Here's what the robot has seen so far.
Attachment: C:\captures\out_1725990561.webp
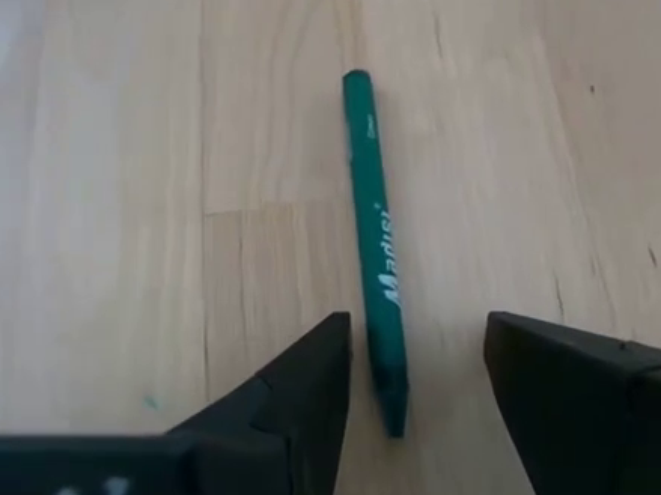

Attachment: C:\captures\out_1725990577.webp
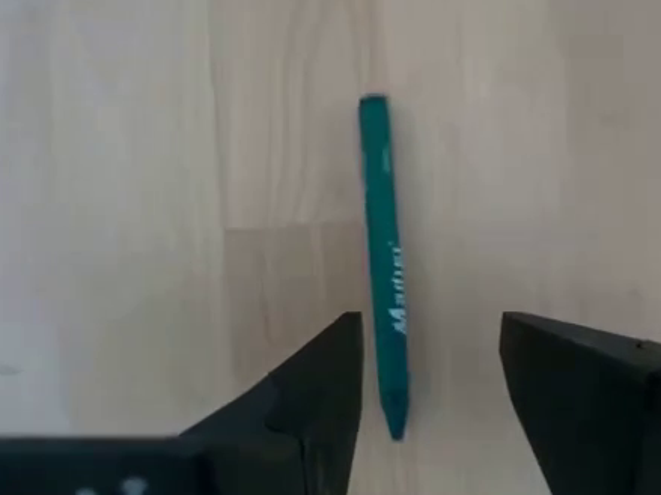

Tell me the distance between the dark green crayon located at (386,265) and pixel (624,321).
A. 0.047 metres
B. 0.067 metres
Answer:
B
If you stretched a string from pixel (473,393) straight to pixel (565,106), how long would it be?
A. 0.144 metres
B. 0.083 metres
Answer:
B
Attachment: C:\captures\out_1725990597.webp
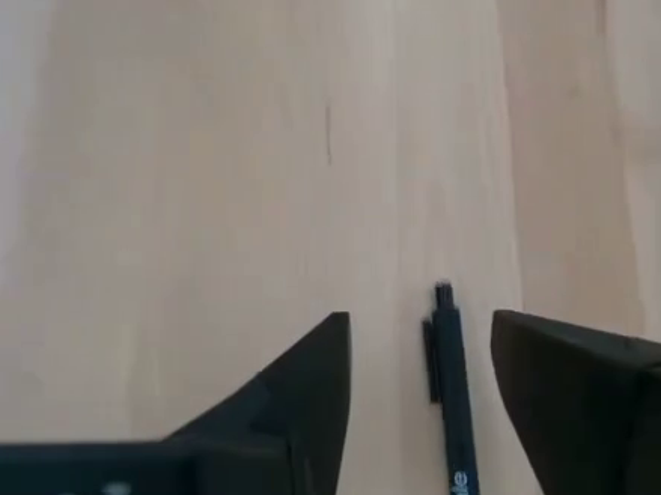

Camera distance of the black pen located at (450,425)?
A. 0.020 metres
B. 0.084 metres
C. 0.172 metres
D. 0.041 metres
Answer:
C
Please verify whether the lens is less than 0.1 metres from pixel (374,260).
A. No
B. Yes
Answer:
A
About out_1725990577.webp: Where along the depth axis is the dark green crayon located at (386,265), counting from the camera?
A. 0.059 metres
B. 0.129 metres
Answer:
B
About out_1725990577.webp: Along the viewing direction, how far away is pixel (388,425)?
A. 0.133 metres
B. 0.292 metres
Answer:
A
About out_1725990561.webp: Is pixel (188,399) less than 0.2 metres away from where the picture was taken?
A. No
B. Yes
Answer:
B
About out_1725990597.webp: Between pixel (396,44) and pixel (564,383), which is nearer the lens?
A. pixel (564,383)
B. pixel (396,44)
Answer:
A
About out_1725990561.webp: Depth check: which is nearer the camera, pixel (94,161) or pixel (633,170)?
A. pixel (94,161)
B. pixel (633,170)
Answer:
B
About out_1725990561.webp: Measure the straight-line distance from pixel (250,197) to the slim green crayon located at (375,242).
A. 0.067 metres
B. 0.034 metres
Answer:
B
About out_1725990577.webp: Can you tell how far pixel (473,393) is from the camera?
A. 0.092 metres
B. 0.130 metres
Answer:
B
